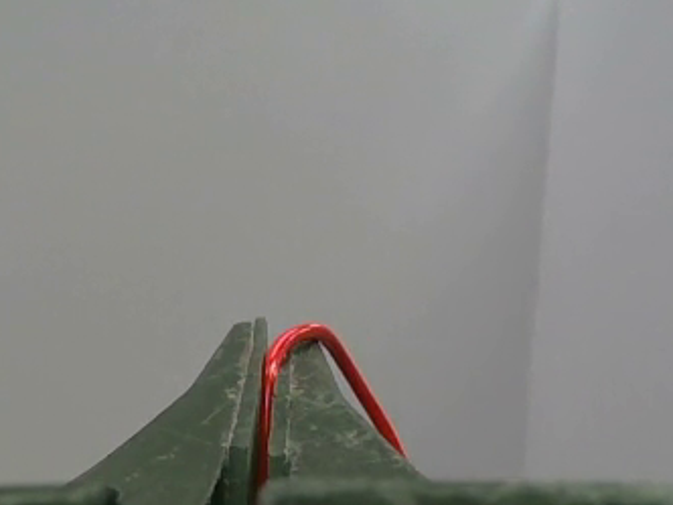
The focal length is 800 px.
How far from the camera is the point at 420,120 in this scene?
0.85 meters

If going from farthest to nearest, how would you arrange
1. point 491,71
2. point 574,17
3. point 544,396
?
point 544,396 > point 574,17 > point 491,71

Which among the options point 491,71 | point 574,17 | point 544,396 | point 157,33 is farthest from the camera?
point 544,396

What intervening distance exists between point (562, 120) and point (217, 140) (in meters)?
0.47

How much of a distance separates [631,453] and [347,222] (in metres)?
0.44

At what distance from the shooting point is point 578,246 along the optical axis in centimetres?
98.0

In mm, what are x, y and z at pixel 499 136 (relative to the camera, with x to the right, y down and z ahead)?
(189, -134, 929)

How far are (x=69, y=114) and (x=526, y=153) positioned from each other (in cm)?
54.7

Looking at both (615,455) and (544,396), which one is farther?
(544,396)

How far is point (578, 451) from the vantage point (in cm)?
99.0

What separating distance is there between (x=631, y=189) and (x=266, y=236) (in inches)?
17.11

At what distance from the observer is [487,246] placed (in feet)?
3.12

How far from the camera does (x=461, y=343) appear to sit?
3.133 ft

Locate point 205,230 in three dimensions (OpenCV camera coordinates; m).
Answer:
(-0.121, -0.020, 0.730)

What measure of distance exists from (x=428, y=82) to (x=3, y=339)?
19.61 inches

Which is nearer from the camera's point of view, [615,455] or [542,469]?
[615,455]

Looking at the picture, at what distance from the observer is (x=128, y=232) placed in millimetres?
687

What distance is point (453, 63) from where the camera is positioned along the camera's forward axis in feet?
2.85

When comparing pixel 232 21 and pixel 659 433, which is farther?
pixel 659 433

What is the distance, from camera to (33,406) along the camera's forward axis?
663 mm

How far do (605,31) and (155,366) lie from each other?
2.088 feet

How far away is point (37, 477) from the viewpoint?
676 millimetres

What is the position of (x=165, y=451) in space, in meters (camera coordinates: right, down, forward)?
(-0.019, 0.022, 0.087)
